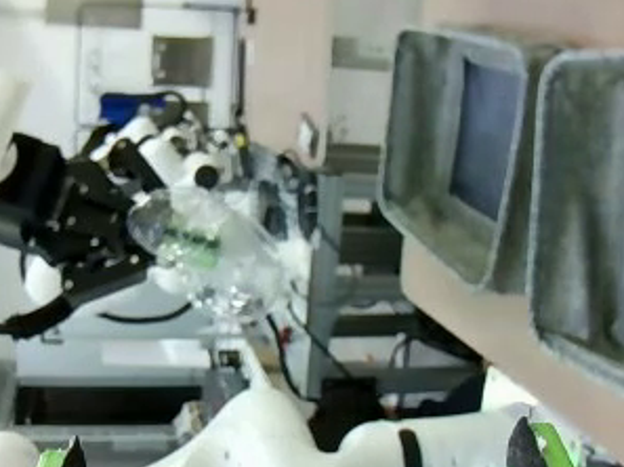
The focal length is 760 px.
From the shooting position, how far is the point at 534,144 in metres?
0.561

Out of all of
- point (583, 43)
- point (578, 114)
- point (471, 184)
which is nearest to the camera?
point (578, 114)

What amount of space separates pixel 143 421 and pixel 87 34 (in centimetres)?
280.7

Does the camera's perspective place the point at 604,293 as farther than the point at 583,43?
No

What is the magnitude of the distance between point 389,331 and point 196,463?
4.992 ft

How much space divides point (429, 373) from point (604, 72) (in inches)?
74.25

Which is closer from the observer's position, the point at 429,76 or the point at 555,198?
the point at 555,198

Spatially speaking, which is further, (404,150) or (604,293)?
(404,150)

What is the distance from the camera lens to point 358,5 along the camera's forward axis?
12.431 ft

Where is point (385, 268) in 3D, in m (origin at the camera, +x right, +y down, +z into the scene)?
(0.207, 0.097, 2.150)

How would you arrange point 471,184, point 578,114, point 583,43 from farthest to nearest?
1. point 471,184
2. point 583,43
3. point 578,114

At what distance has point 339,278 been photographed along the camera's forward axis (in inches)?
80.39

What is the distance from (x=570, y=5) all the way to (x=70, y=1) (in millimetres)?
5306

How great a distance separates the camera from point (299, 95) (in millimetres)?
1928

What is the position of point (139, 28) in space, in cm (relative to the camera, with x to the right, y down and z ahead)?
(-125.4, -151.8, 542.8)

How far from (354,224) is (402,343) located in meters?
0.440

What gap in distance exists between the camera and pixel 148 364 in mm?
4579

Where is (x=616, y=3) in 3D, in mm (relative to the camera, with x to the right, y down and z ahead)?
(260, -194, 597)

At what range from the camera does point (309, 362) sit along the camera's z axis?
201.0 centimetres

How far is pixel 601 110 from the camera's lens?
56.9cm

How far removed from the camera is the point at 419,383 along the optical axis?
2335 mm

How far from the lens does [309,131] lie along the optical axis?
6.070 ft

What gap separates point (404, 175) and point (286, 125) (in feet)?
3.835
